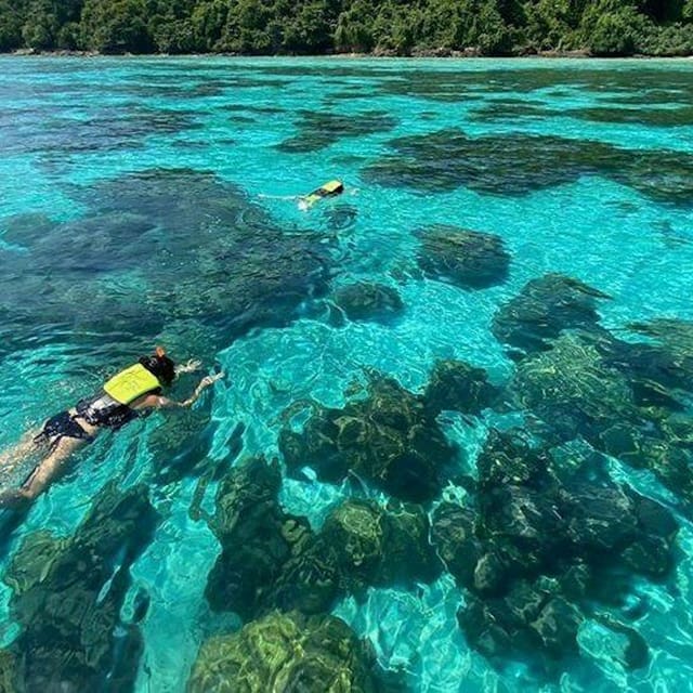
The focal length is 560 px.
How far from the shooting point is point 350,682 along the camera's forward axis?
4.15 m

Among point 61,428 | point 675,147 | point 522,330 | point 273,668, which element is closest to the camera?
point 273,668

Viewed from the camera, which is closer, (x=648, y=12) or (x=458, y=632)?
(x=458, y=632)

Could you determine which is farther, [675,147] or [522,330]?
[675,147]

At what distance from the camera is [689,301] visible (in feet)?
32.3

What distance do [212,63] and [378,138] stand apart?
5582cm

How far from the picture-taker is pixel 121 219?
13.9 metres

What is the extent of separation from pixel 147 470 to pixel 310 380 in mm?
2569

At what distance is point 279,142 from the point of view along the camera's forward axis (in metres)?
22.5

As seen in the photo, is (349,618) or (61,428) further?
(61,428)

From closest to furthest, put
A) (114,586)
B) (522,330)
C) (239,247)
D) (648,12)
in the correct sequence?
(114,586) < (522,330) < (239,247) < (648,12)

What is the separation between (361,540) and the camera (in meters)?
5.42

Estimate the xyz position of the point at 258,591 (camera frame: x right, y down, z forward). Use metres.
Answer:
(-0.79, 2.20, 5.00)

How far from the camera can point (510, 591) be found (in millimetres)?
4949

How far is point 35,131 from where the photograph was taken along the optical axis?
25.0 meters

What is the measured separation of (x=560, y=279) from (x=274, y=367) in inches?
233

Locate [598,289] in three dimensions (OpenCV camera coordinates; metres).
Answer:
(4.70, -1.06, 10.44)

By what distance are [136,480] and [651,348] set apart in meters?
7.39

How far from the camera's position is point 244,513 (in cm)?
579

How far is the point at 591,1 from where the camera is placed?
71625 mm

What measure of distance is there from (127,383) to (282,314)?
3.43 m

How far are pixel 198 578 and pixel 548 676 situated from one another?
308 cm

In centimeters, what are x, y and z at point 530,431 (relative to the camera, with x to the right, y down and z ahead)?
(225, 104, 686)
